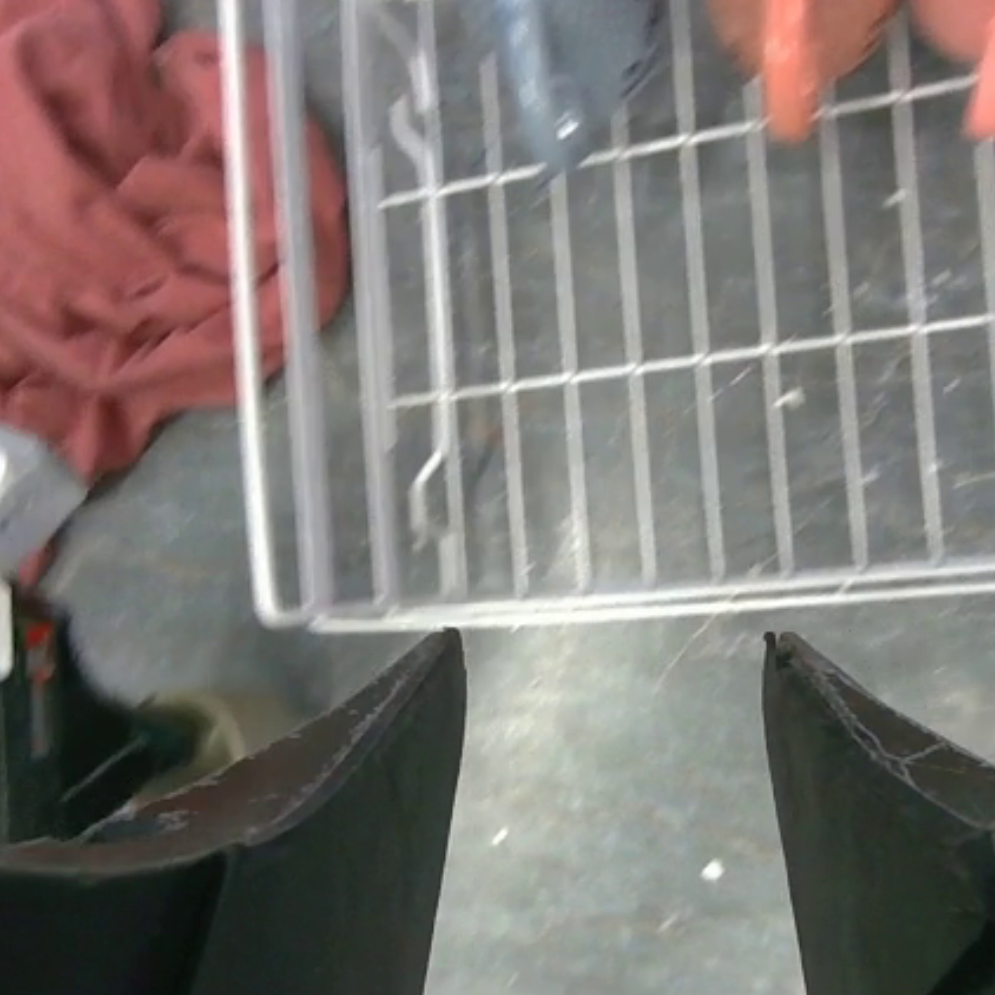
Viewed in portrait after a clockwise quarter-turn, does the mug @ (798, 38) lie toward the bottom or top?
Bottom.
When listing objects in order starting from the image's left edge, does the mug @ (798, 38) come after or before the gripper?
After.
